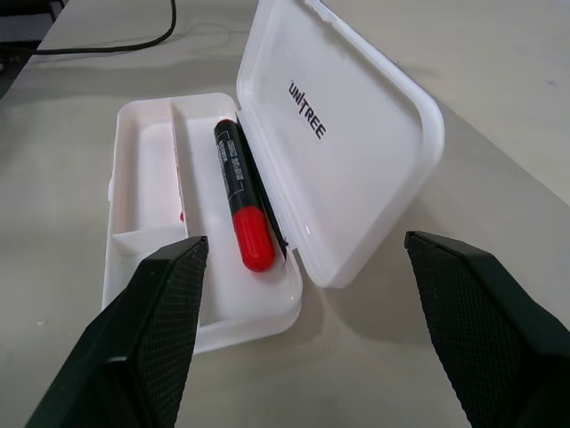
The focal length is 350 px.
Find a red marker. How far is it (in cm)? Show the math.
Location: (250, 223)
Opposite edges: (228, 199), (257, 191)
Size in the image = sqrt((257 - 228)^2 + (199 - 191)^2) = 30 px
Physical size ≈ 1.6 cm
Distance from the camera = focal length * physical size / size in the image = 350 * 1.6 / 30 = 18.7 cm
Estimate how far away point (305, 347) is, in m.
0.145
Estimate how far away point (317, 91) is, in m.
0.164
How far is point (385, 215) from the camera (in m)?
0.115
